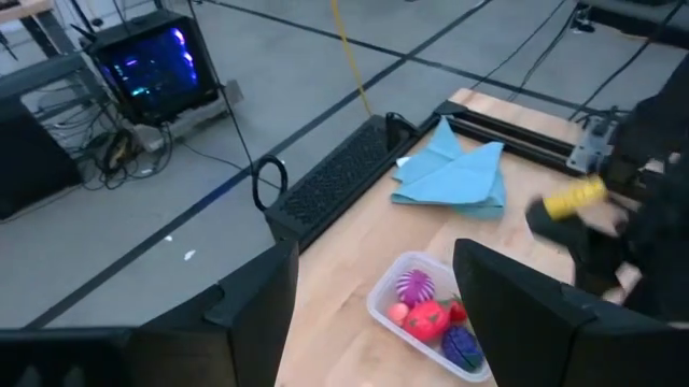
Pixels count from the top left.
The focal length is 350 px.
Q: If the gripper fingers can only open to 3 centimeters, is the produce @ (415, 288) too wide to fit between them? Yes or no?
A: Yes
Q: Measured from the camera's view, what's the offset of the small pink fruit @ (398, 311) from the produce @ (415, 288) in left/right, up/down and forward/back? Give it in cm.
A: 2.4 centimeters to the left, then 3.0 centimeters down, then 0.7 centimeters back
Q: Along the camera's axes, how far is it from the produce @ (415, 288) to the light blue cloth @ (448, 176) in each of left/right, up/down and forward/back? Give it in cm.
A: 9.9 centimeters to the right, then 16.8 centimeters up, then 17.8 centimeters forward
